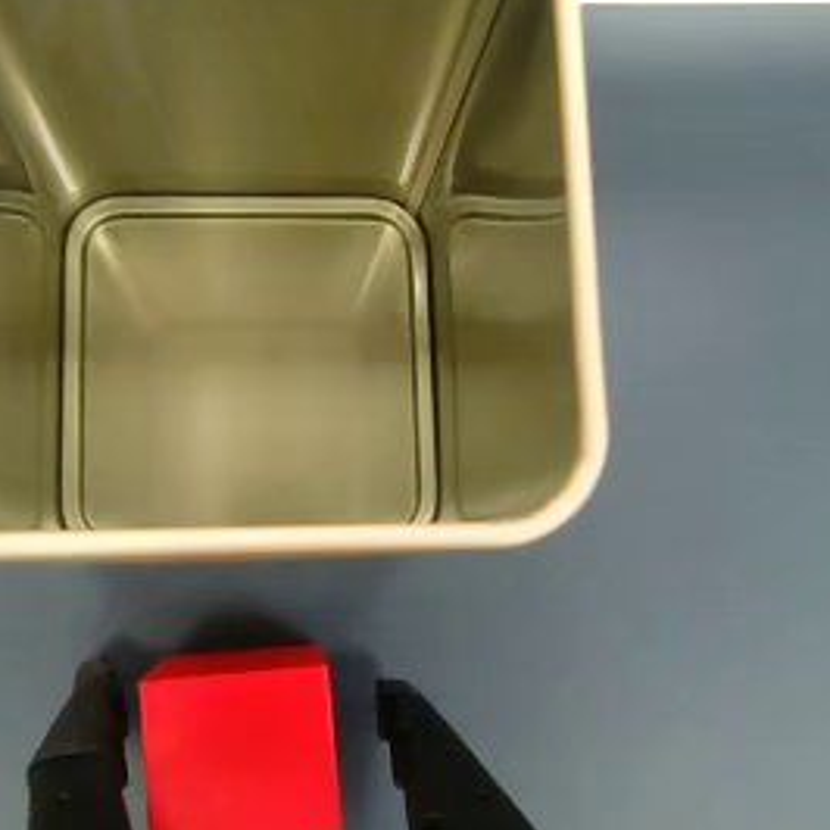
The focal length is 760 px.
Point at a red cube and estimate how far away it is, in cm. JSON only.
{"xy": [241, 756], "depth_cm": 12.9}
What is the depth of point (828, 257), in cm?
18.3
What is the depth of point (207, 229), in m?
0.165
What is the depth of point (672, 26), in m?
0.186
